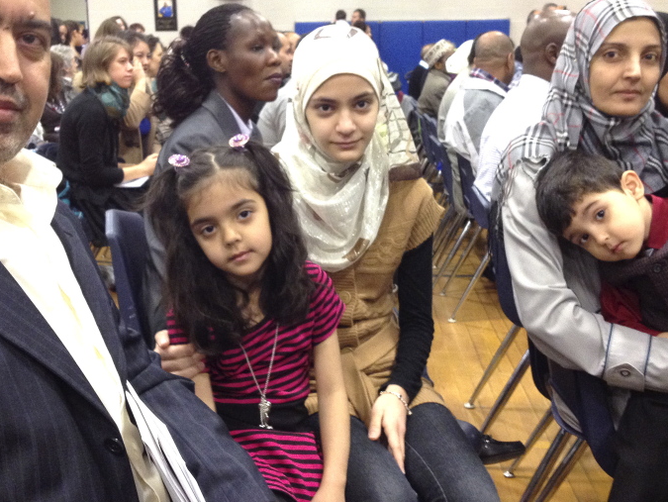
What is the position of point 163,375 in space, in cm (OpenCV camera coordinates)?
(-29, 21, 144)

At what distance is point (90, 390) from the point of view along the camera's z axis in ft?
3.55

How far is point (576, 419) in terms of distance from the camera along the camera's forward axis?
1.97 metres

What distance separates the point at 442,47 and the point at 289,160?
569 cm

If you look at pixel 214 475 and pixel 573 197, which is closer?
pixel 214 475

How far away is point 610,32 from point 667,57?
79 cm

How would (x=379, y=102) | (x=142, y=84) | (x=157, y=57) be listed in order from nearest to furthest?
(x=379, y=102), (x=142, y=84), (x=157, y=57)

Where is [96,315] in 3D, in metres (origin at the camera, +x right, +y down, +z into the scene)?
(-0.36, 0.10, 1.25)

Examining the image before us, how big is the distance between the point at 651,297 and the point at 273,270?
0.84m

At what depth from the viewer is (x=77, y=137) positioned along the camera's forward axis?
4.18 meters

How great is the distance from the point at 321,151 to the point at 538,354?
2.51 ft

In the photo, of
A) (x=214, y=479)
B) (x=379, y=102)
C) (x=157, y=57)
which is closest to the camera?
(x=214, y=479)

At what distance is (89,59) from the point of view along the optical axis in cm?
425

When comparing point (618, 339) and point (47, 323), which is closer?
point (47, 323)

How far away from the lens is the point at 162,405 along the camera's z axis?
1395 millimetres

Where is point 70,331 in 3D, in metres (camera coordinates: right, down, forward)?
(-0.37, 0.11, 1.17)

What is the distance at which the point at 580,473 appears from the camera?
9.39 feet

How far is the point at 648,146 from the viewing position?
205 cm

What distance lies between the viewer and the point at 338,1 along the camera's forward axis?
1140 centimetres

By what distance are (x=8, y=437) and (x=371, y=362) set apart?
106 centimetres

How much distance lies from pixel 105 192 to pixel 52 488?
3321mm

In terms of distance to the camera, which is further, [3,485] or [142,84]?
[142,84]

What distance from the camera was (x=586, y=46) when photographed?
2023 millimetres
